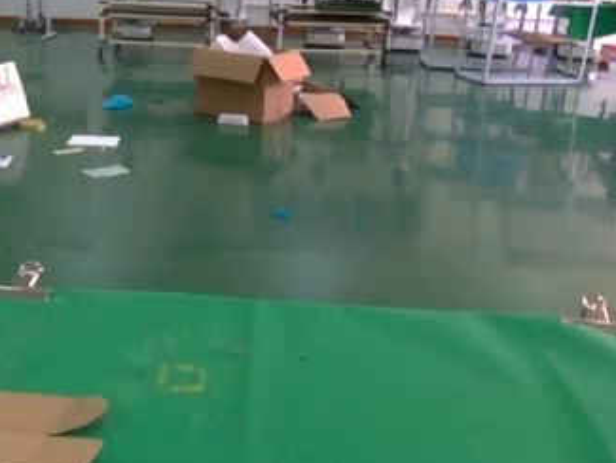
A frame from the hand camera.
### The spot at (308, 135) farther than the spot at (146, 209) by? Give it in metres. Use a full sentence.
From the camera, the spot at (308, 135) is more distant than the spot at (146, 209) by 1.2 meters.

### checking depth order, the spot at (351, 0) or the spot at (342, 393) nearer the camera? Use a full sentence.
Of the spot at (351, 0) and the spot at (342, 393), the shallower in depth is the spot at (342, 393).

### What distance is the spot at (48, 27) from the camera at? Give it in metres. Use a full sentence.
The z-distance from the camera to the spot at (48, 27) is 6.8 meters.

